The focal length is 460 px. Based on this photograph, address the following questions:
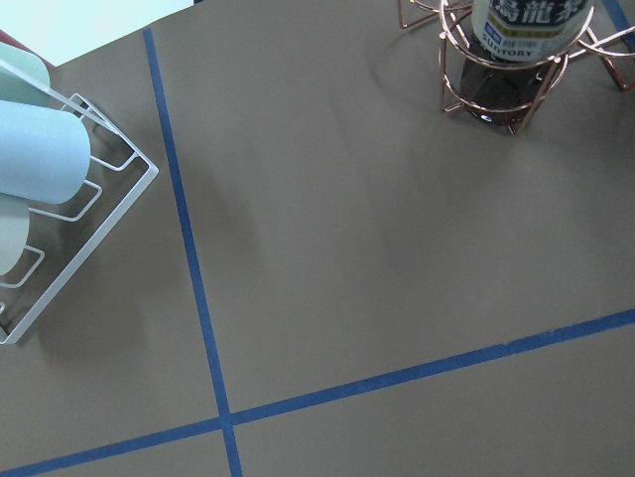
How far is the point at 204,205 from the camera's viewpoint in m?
0.427

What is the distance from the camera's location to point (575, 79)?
36.5cm

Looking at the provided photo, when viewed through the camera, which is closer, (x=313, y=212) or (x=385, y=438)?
(x=385, y=438)

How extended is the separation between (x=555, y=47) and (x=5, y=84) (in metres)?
0.374

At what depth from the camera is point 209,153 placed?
0.434 metres

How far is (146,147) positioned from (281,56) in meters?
0.158

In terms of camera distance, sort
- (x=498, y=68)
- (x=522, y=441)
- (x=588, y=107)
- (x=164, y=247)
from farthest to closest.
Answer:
(x=164, y=247) → (x=588, y=107) → (x=522, y=441) → (x=498, y=68)

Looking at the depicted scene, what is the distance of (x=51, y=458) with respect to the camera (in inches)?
16.59

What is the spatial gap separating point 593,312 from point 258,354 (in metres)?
0.261

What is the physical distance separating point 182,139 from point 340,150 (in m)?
0.157

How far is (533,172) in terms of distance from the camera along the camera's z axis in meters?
0.362

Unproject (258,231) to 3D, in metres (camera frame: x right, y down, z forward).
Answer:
(-0.053, -0.009, 0.410)

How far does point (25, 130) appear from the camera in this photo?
12.74 inches

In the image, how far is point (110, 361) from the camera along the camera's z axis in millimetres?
423

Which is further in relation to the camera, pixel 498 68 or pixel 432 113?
pixel 432 113

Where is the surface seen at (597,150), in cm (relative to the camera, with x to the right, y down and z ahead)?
(21.5, -6.9, 35.3)

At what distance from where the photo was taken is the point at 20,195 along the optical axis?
1.139ft

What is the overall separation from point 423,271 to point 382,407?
0.365ft

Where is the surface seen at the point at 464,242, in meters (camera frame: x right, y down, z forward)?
(0.116, 0.001, 0.366)

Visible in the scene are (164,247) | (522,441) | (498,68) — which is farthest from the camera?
(164,247)

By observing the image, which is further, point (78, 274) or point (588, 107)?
point (78, 274)

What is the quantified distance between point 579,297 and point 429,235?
11.8 centimetres

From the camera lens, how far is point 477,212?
14.45 inches
